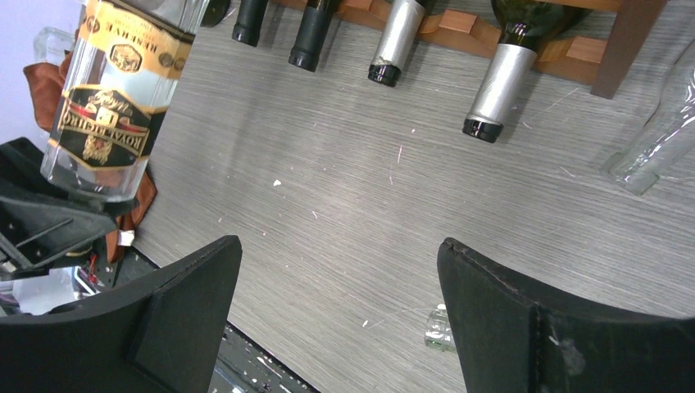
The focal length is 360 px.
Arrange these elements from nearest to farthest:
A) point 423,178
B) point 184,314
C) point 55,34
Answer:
point 184,314
point 423,178
point 55,34

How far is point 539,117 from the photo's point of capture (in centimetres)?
28.0

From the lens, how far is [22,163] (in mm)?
316

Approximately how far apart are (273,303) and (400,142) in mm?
236

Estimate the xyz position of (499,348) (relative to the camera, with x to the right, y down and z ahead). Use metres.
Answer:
(0.040, 0.038, 0.091)

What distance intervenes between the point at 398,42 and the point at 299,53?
0.104 meters

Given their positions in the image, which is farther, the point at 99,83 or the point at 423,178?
the point at 423,178

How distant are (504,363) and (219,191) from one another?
0.434m

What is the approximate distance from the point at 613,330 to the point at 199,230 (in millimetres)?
493

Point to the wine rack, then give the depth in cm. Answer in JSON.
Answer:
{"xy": [626, 42], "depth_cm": 17.5}

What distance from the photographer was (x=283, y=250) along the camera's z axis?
409 mm

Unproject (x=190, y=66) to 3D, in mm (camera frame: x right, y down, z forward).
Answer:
(-218, -192, 503)

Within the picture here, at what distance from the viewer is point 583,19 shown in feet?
0.800

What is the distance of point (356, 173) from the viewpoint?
14.28 inches

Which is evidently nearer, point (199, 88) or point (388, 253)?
point (388, 253)

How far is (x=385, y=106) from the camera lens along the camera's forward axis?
1.141ft

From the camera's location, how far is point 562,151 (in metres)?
0.271

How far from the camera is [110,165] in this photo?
269 millimetres

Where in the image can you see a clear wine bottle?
[115,98]
